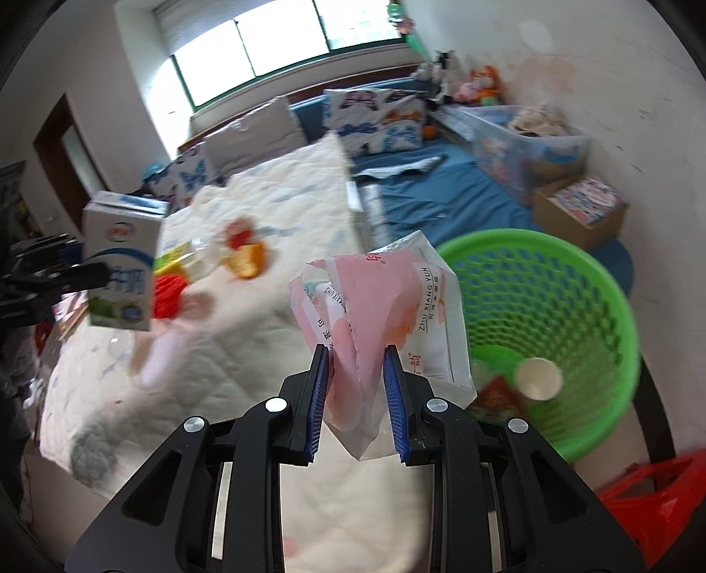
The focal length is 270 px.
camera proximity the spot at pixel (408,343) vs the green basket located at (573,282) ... The spot at pixel (408,343).
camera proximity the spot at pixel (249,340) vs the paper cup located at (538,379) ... The spot at pixel (249,340).
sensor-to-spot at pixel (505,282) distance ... 13.1 inches.
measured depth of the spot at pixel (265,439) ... 2.4 inches.
